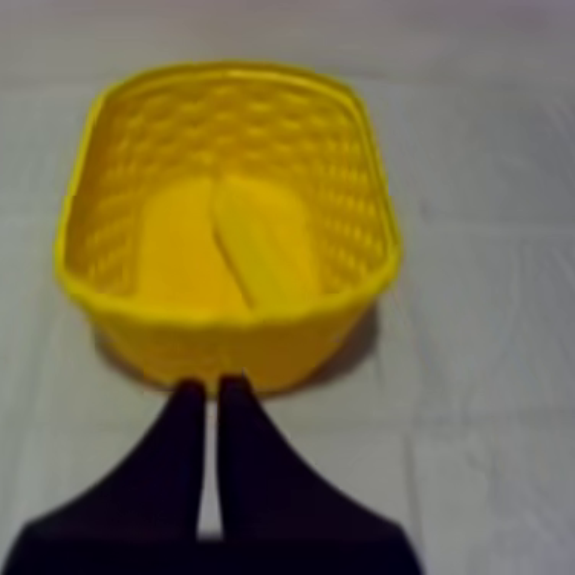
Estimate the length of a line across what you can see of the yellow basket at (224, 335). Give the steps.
True span ≈ 18.2 cm
Opposite edges: (62, 204), (400, 250)
Apparent span = √((400 - 62)² + (250 - 204)²) = 341 px
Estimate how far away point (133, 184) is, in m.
0.429
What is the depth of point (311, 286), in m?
0.409
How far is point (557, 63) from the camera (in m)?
0.547
